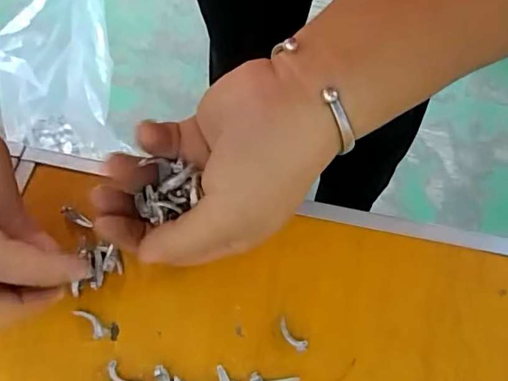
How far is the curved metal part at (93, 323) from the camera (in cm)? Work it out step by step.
Opposite edges: (78, 309), (105, 338)
Actual size ≈ 2.0 cm
Size in pixels = √((105 − 78)² + (338 − 309)²) = 40 px
Focal length ≈ 490 px
Depth = focal length × actual size ÷ size in pixels = 490 × 2.0 ÷ 40 = 24.5 cm
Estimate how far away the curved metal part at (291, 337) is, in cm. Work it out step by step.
Opposite edges: (278, 323), (306, 350)
Actual size ≈ 2.0 cm
Size in pixels = √((306 − 278)² + (350 − 323)²) = 39 px
Depth = focal length × actual size ÷ size in pixels = 490 × 2.0 ÷ 39 = 25.1 cm
